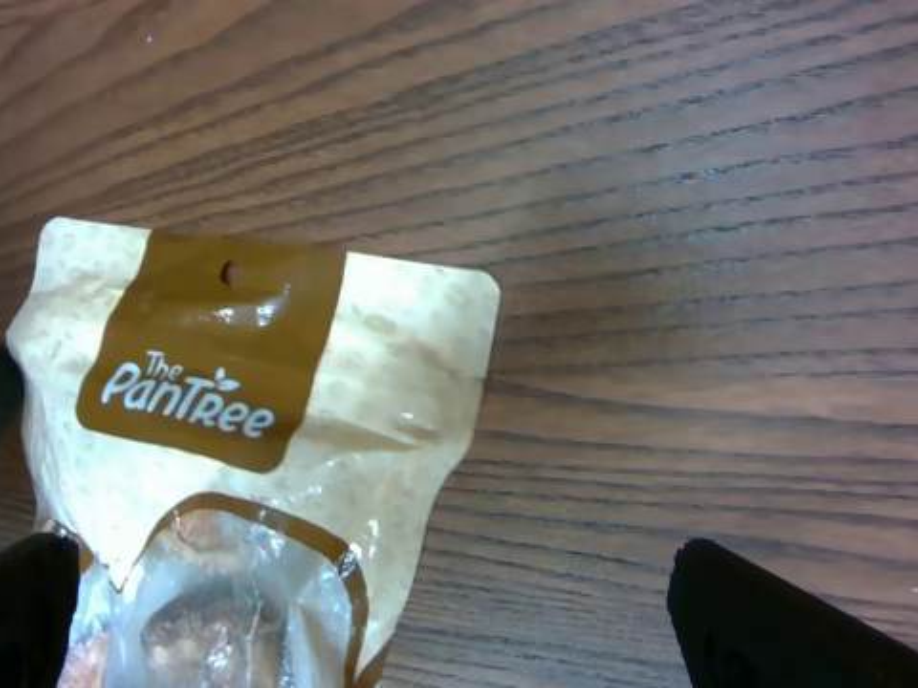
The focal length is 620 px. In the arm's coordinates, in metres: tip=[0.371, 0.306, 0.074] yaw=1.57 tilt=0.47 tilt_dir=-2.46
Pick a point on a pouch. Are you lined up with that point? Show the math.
Pouch: pixel (259, 411)
Going straight down, the gripper lands at: (466, 450)
Error right in the image ≈ -0.054 m
Error up in the image ≈ 0.010 m
Image right, in the arm's axes = (cos(yaw), sin(yaw)) = (cos(1.57), sin(1.57)) = (0.001, 1.000)
Image up, in the arm's axes = (-sin(yaw), cos(yaw)) = (-1.000, 0.001)
Move = error right × image right + error up × image up = -0.054 × (0.001, 1.000) + 0.010 × (-1.000, 0.001) = (-0.010, -0.054) m
New position = tip + move = (0.371, 0.306) + (-0.010, -0.054) = (0.361, 0.252) m
Length of the move = √((-0.010)² + (-0.054)²) = 0.055 m
Lined up (within 0.02 m)? 0.055 ≥ 0.02, so no
